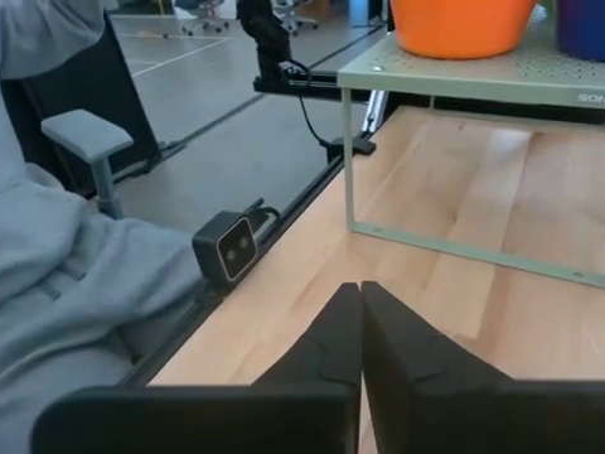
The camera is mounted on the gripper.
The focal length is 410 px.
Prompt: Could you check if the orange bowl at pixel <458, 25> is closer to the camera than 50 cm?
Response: Yes

